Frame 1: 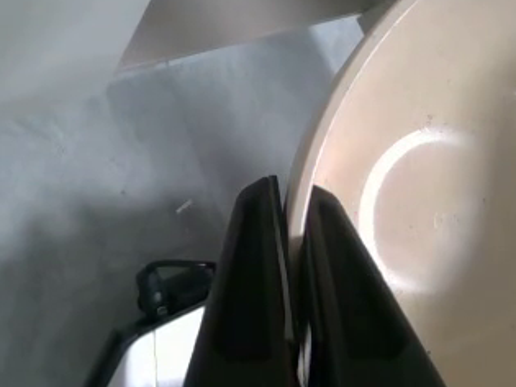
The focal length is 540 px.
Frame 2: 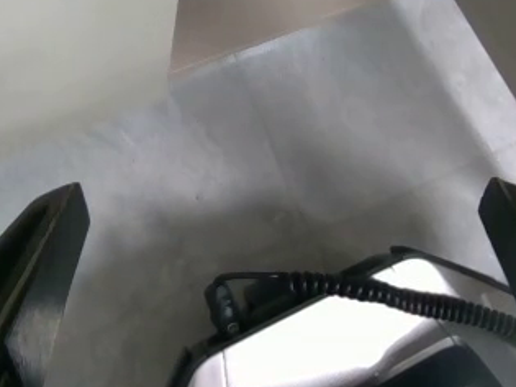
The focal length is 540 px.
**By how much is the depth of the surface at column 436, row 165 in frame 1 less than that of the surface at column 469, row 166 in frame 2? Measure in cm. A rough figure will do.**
62 cm

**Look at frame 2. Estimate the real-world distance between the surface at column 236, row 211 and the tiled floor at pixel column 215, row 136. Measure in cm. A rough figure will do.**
10 cm

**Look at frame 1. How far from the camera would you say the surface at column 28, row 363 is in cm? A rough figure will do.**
66 cm

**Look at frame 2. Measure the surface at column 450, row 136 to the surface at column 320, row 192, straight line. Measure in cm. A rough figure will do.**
21 cm

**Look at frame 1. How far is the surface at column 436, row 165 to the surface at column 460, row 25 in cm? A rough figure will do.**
4 cm

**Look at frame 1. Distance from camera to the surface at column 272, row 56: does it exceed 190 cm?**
Nope

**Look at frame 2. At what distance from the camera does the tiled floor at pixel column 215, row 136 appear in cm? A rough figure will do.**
68 cm

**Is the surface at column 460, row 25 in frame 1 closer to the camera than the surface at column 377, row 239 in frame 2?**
Yep

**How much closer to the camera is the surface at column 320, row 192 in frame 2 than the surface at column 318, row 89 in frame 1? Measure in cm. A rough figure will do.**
11 cm

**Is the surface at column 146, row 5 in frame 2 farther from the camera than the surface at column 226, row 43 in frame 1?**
Nope

